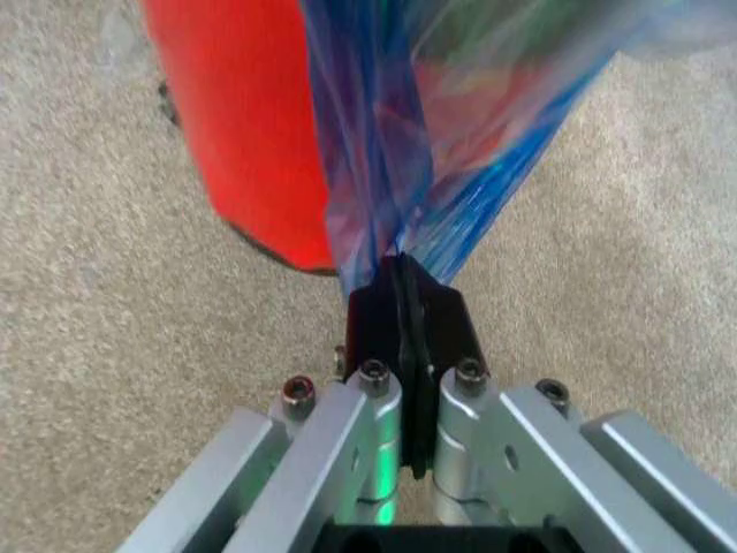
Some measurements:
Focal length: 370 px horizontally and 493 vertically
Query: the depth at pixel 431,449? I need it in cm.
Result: around 10.1 cm
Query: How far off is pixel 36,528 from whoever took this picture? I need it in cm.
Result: around 24.9 cm
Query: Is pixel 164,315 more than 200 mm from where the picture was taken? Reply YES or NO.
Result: YES
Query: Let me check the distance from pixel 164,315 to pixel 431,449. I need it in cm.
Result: around 26.7 cm
